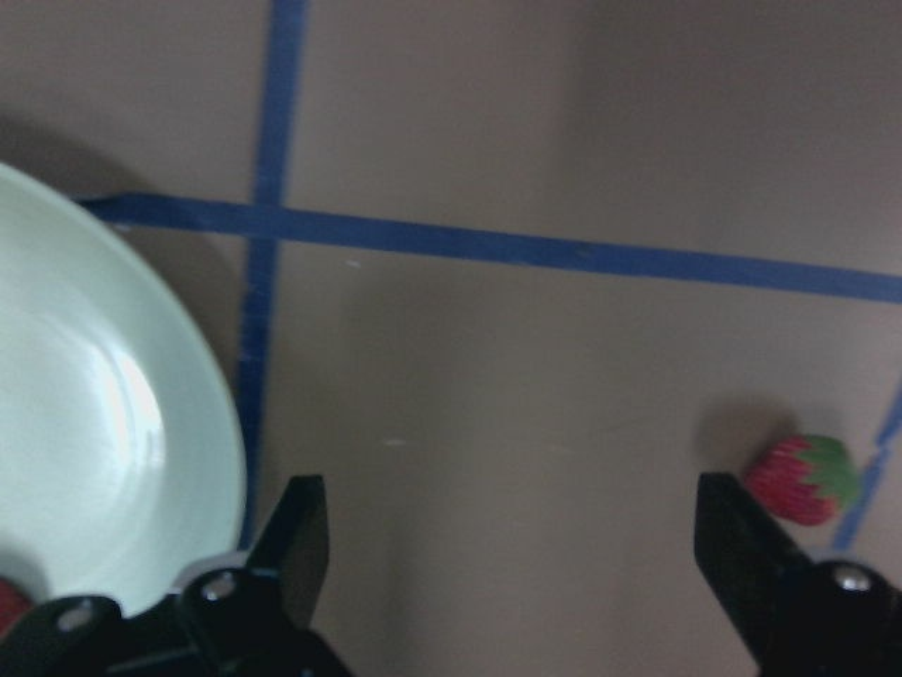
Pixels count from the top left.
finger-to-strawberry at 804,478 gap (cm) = 14.1
